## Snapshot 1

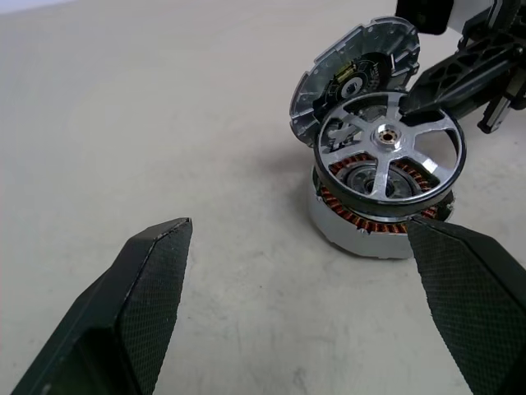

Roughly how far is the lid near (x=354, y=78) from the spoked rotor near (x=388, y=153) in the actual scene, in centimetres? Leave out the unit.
4.3
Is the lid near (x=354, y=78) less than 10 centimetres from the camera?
no
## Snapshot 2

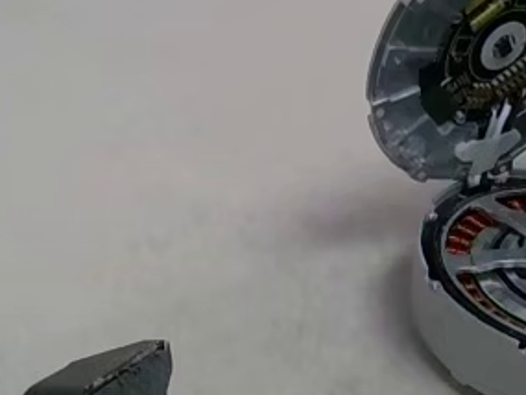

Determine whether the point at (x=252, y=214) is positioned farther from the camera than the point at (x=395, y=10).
yes
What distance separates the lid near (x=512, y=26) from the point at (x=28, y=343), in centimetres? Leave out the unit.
15.1
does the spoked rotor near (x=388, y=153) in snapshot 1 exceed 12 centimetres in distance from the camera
yes
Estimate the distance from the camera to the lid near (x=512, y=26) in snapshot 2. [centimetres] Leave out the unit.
16.8
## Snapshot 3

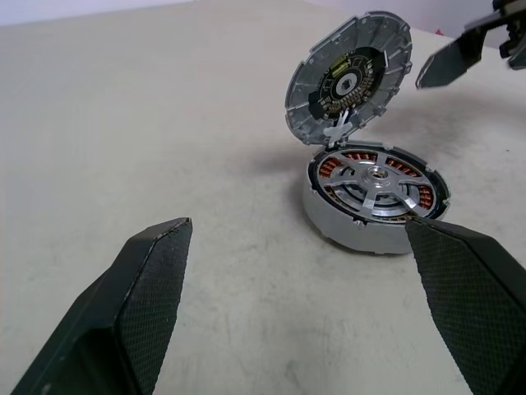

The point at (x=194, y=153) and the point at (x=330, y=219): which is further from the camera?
point at (x=194, y=153)
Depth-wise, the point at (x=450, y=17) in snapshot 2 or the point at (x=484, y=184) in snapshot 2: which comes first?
point at (x=450, y=17) in snapshot 2
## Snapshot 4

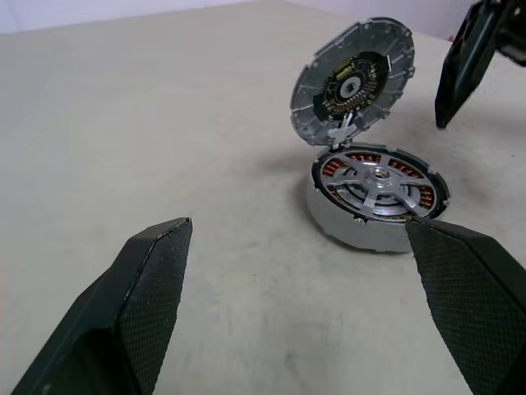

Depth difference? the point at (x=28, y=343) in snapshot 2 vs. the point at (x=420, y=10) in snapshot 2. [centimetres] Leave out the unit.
5.4
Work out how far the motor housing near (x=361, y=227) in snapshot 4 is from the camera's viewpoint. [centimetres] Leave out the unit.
16.8
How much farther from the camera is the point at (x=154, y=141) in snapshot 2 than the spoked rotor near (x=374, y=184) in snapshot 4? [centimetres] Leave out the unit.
11.1
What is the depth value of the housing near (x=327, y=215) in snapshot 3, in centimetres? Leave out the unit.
17.2
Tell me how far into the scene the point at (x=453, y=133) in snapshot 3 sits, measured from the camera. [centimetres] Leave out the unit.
29.1
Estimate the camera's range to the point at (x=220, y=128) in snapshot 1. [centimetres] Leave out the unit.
27.1
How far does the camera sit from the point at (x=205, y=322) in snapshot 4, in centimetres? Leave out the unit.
15.3
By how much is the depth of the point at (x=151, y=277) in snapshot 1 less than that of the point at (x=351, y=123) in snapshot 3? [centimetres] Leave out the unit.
12.3
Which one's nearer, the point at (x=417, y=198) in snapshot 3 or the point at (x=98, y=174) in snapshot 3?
point at (x=417, y=198) in snapshot 3
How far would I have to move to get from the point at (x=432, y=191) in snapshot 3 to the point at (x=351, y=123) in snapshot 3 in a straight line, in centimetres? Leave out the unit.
6.0
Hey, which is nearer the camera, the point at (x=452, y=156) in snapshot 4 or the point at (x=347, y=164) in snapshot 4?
point at (x=347, y=164) in snapshot 4
